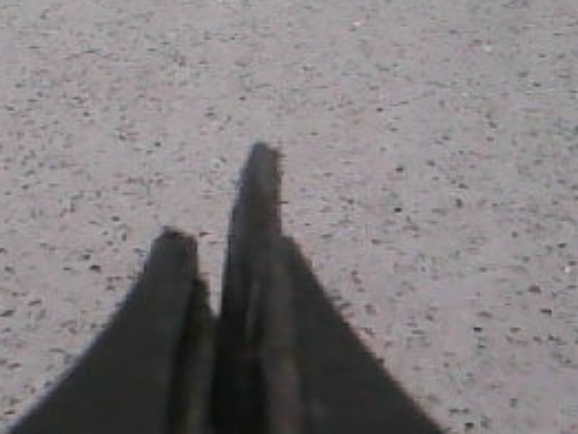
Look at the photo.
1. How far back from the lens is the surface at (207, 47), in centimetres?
About 34.9 cm.
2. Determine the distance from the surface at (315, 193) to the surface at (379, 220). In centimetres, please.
Best guess: 1.9 cm.
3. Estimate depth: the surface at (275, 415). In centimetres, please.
Estimated at 8.6 cm.
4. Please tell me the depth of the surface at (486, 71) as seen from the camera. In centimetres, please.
Depth: 35.0 cm.
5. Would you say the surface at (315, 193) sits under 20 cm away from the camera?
no
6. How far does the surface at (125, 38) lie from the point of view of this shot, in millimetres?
348 mm, roughly.
